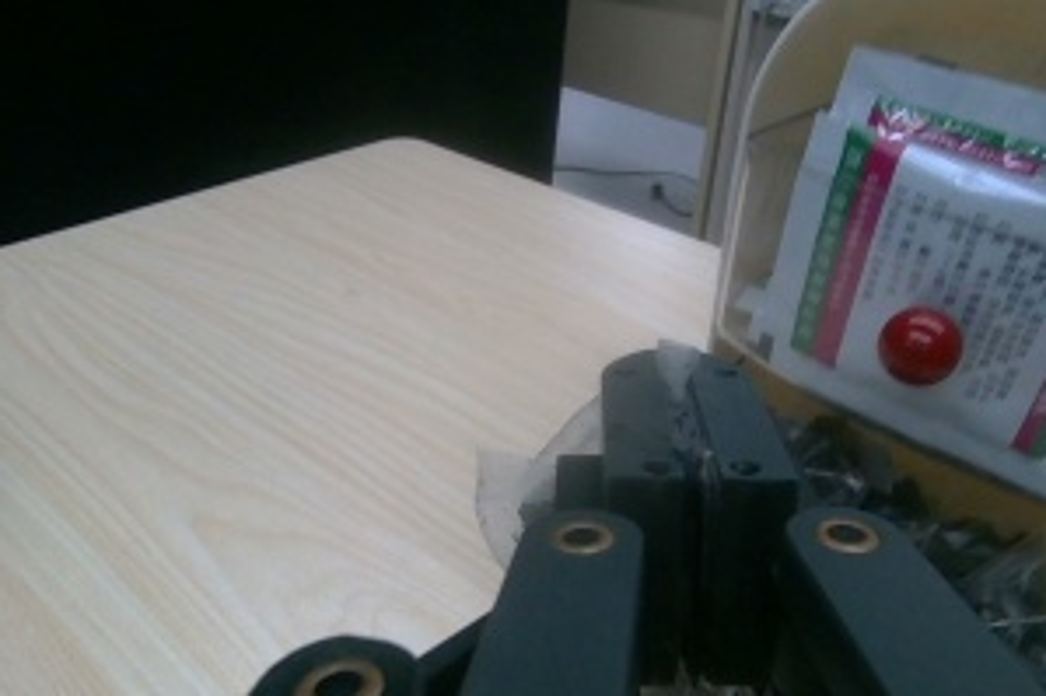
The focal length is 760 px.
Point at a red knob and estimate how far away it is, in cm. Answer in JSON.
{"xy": [918, 348], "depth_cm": 16.2}
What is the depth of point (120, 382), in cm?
35.0
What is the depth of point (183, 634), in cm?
24.7
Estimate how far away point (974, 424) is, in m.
0.174
